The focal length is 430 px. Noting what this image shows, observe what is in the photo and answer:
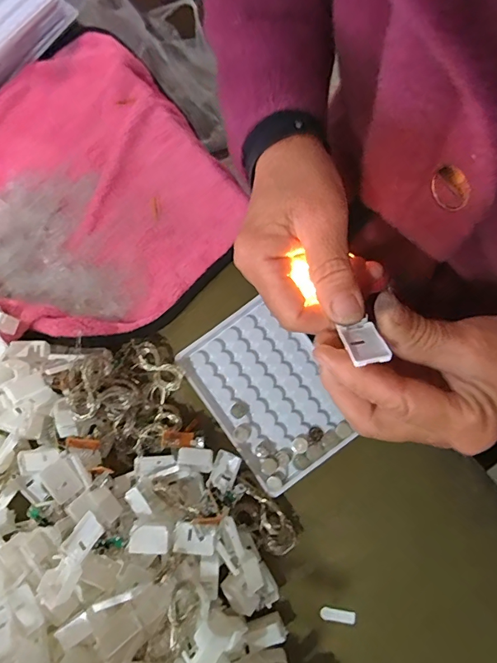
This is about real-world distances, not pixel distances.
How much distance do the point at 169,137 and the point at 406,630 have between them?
1.421 ft

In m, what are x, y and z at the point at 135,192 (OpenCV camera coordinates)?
(-0.097, -0.120, 0.370)

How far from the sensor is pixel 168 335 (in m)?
0.349

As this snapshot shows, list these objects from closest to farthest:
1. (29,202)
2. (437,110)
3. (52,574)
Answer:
(437,110) → (52,574) → (29,202)

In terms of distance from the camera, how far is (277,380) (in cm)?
33.7

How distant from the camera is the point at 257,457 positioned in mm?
324

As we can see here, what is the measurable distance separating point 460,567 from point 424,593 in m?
0.032

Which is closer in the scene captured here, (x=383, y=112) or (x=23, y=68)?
(x=383, y=112)

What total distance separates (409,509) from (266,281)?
214 mm

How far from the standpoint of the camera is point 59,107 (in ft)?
1.284

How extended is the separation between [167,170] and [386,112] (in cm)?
19.5

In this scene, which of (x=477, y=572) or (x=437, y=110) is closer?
(x=437, y=110)

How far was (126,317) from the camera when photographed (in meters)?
0.347

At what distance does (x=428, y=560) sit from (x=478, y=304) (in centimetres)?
20.6

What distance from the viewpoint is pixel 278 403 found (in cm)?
33.4

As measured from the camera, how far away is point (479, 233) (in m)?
0.282

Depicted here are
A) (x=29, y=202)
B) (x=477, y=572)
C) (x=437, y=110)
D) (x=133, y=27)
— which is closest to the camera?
(x=437, y=110)

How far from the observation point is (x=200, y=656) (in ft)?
0.842

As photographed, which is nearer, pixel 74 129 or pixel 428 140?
pixel 428 140

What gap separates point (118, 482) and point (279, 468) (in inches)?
4.68

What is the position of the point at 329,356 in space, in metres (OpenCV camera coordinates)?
(0.042, 0.013, 0.222)

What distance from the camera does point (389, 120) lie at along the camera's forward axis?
0.839 feet

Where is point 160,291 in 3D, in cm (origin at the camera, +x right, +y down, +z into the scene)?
(-7.2, -3.3, 35.3)
